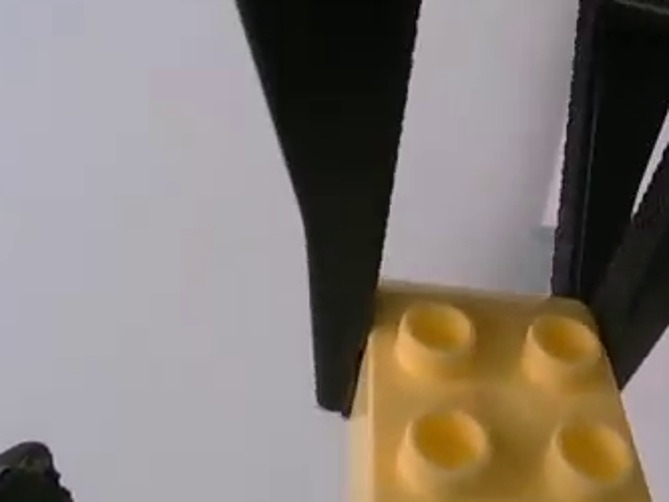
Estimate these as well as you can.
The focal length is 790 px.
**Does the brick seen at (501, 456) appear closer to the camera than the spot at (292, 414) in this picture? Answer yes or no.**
yes

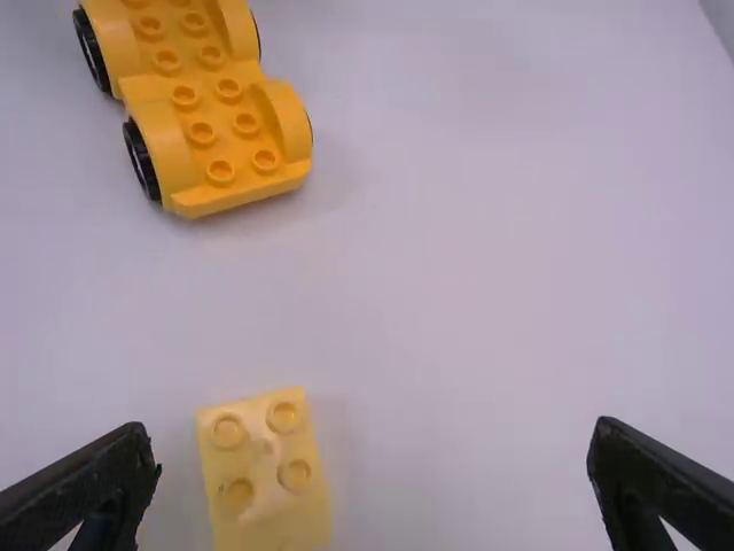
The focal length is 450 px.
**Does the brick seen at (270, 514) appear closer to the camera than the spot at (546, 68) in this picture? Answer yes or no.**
yes

